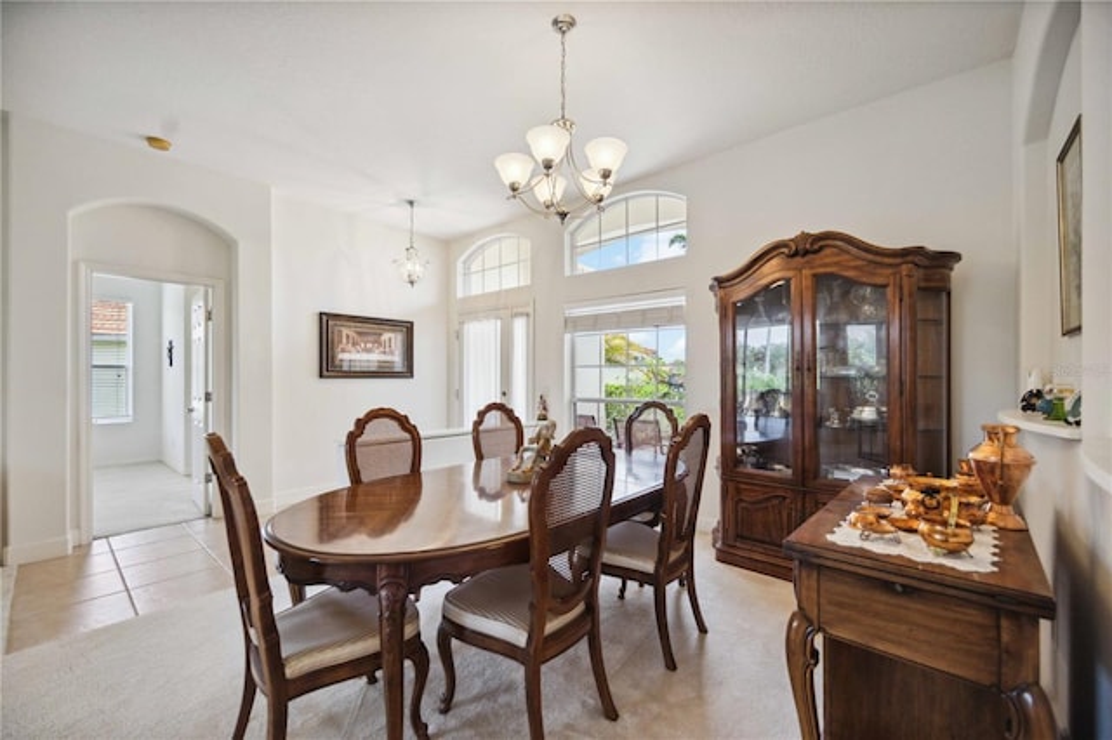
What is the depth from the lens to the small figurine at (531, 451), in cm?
233.8
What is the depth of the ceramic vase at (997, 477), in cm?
138.0
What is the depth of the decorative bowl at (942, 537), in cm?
119.1
